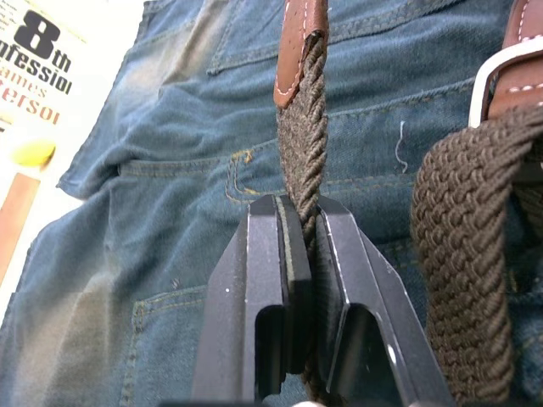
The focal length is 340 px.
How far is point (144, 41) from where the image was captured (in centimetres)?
46.2

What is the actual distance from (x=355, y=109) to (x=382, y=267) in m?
0.12

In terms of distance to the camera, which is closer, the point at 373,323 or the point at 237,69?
the point at 373,323

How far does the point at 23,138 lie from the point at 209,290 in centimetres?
62.2

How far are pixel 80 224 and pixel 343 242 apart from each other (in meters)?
0.30

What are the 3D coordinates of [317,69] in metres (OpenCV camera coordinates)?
(0.012, -0.033, 0.082)

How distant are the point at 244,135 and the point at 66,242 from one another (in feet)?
0.69

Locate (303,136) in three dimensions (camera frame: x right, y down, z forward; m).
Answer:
(0.008, -0.016, 0.083)

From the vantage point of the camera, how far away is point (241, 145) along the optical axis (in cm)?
21.7

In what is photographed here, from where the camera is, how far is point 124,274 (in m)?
0.23

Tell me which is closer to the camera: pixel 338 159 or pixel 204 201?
pixel 338 159

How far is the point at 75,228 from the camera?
0.30 m

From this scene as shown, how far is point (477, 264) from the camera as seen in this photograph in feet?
0.26

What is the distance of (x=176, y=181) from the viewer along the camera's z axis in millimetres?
239

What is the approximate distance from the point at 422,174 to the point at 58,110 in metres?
0.69

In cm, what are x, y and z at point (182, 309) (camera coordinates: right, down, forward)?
(-5.0, 6.3, 19.3)

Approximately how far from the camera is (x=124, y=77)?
453 millimetres

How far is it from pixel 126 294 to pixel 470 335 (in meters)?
0.21

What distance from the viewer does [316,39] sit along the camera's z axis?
0.08 metres

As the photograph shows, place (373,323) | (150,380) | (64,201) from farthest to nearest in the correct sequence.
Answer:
(64,201) > (150,380) > (373,323)

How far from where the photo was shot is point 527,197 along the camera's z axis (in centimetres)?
9.7

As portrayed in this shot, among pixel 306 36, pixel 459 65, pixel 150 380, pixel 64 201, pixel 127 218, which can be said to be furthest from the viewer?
pixel 64 201

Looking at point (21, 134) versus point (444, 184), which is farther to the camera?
point (21, 134)
